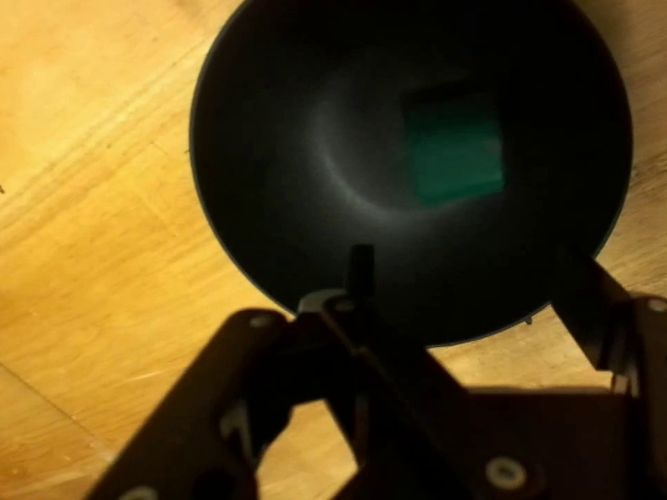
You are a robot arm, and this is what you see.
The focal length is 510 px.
Q1. If I'm looking through this camera, how far away is the black bowl near (265, 207)?
A1. around 24.8 centimetres

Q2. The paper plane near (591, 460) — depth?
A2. no paper plane visible

